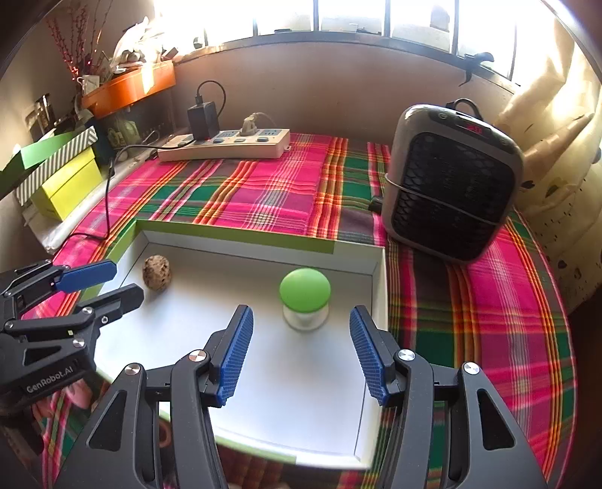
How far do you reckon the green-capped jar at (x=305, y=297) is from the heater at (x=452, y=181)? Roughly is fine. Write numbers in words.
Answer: Fourteen centimetres.
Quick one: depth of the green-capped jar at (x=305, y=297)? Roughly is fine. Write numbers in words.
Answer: Fourteen centimetres.
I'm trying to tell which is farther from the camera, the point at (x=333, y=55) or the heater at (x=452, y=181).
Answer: The point at (x=333, y=55).
